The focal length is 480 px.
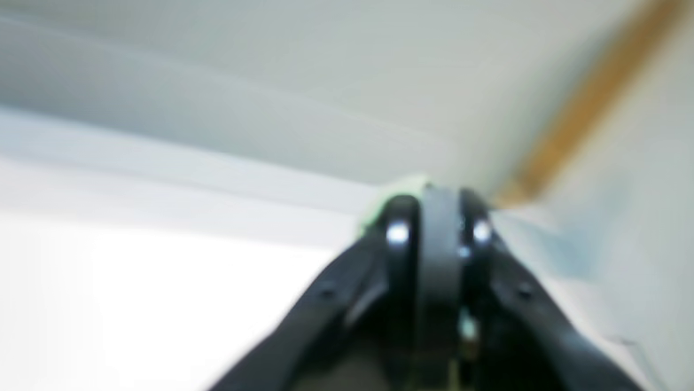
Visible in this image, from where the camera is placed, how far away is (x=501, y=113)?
578 mm

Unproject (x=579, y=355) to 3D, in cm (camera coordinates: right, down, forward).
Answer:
(3.4, 2.3, 6.4)

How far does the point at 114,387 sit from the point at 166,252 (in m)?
0.128

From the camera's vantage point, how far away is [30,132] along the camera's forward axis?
489 millimetres

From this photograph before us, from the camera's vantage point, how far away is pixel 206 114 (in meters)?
0.526

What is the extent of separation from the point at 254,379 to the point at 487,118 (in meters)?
0.560

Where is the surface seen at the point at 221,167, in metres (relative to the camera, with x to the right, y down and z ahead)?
(-0.130, -0.028, 0.548)

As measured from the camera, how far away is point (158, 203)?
19.08 inches

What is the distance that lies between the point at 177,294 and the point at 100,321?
5.8 cm

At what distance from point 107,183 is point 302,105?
0.645ft

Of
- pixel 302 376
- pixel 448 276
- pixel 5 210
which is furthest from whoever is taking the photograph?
pixel 5 210

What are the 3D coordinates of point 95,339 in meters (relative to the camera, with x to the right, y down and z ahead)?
(-0.179, 0.105, 0.372)

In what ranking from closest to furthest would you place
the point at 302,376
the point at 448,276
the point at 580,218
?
the point at 302,376 → the point at 448,276 → the point at 580,218

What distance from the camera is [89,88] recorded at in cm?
49.0

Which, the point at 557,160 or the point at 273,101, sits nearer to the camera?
the point at 273,101

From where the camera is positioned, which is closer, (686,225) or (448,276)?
(448,276)

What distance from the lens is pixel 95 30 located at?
459mm

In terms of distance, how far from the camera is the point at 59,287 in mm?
392

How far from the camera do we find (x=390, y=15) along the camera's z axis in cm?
48.3

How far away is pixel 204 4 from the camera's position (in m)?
0.456

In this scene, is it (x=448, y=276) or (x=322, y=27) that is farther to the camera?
(x=322, y=27)

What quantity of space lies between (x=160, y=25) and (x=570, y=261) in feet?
1.922

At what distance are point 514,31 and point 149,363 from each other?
46.1 centimetres
